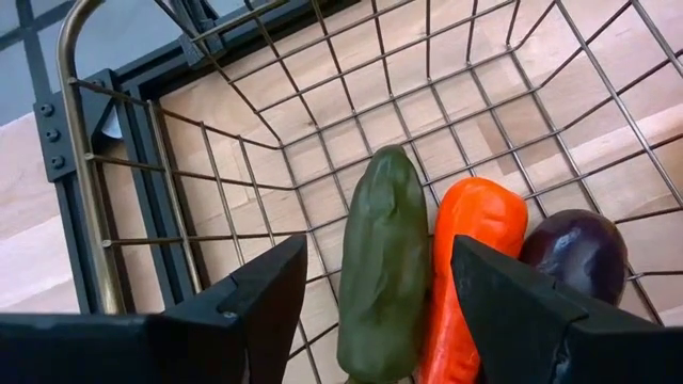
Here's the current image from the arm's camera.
Prompt: From the orange carrot seen at (480,211) to the purple eggplant seen at (583,253): what is the 3D move in camera-relative left/right, up/down and forward/back?
1: 4.1cm to the right, 1.7cm down, 0.9cm back
2: 4.1cm to the left, 1.7cm down, 0.9cm back
Response: 1

Prompt: In the picture, would the purple eggplant be moved right or left to get to the green cucumber?
1: left
2: right
Response: 1

